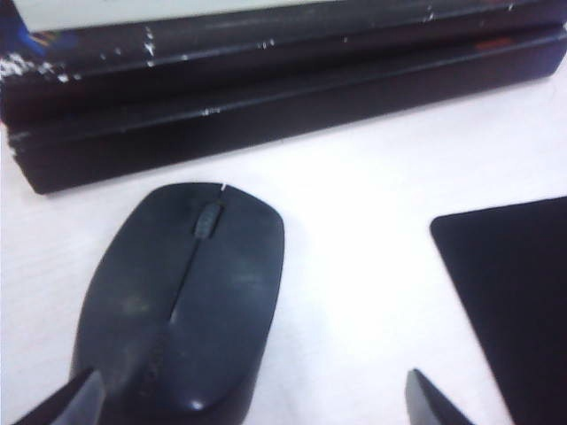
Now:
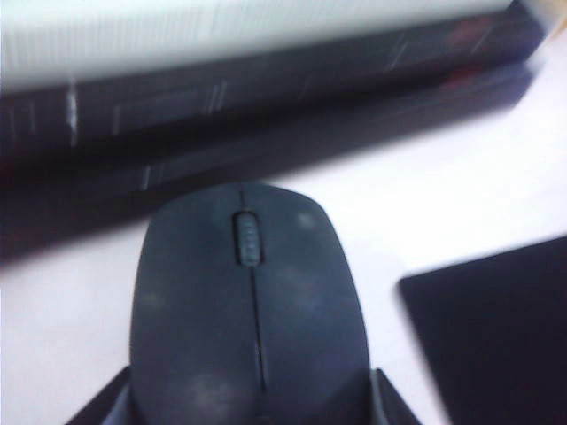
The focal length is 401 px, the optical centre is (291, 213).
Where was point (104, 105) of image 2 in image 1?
[177, 39]
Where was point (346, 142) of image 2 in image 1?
[385, 95]
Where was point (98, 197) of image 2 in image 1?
[168, 121]
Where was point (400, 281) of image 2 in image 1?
[435, 218]
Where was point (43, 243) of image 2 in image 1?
[120, 164]
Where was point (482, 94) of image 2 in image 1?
[517, 56]
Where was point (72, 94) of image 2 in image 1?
[152, 29]
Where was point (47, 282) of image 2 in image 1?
[121, 199]
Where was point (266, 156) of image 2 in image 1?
[310, 99]
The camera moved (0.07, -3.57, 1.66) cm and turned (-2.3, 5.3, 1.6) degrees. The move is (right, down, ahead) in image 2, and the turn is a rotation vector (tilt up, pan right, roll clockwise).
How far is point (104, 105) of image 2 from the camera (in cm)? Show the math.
Same point in image 1: (177, 39)
Lens distortion: small
Corrected for the turn = (177, 39) rotated by (2.3, -5.3, -1.6) degrees = (128, 17)
Disparity in y = 17 − 105 = -88 px
Pixels from centre = 17 − 213 = -196 px
Depth = (focal length × move down − pixels from centre × move ahead) / disparity = (401 × (-3.57) − (-196) × 1.66) / (-88) = (-1431.57 − (-325.36)) / (-88) = -1106.21 / (-88) = 12.6 cm
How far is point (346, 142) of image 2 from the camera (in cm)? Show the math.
Same point in image 1: (385, 95)
Lens distortion: small
Corrected for the turn = (385, 95) rotated by (2.3, -5.3, -1.6) degrees = (344, 77)
Disparity in y = 77 − 142 = -65 px
Pixels from centre = 77 − 213 = -136 px
Depth = (focal length × move down − pixels from centre × move ahead) / disparity = (401 × (-3.57) − (-136) × 1.66) / (-65) = (-1431.57 − (-225.76)) / (-65) = -1205.81 / (-65) = 18.6 cm
